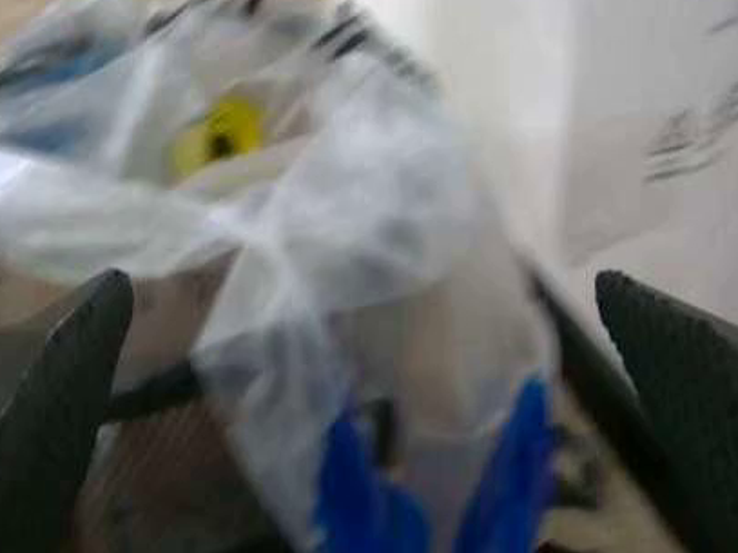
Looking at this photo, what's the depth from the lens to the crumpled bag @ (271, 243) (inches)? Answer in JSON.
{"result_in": 6.0}
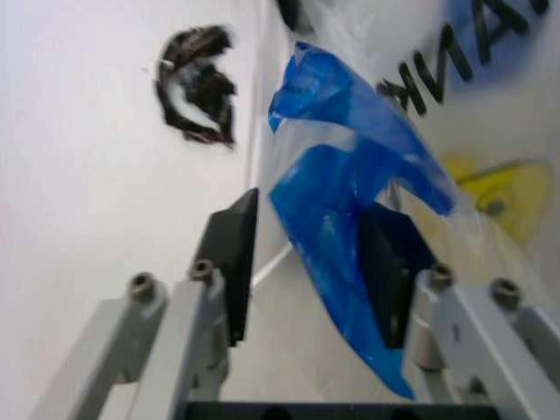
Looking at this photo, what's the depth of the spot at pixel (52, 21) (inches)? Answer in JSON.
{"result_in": 7.4}
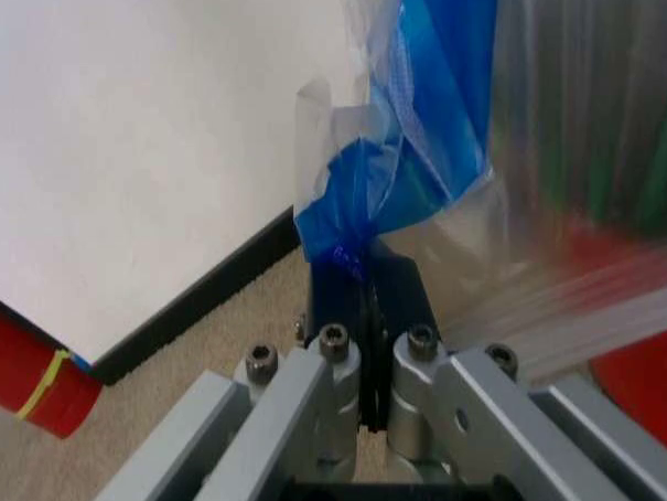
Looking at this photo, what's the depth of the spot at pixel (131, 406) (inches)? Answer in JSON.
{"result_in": 22.8}
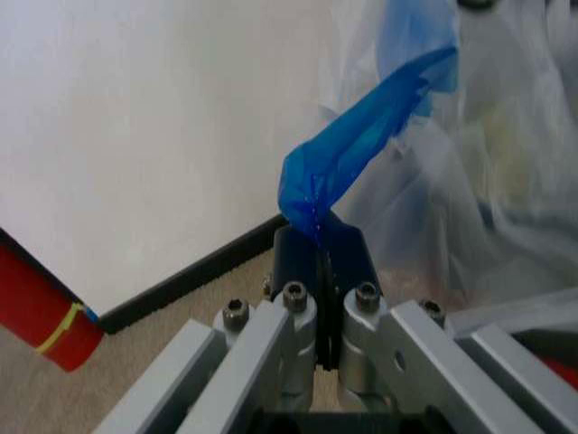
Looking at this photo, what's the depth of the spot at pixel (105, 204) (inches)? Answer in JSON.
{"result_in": 21.5}
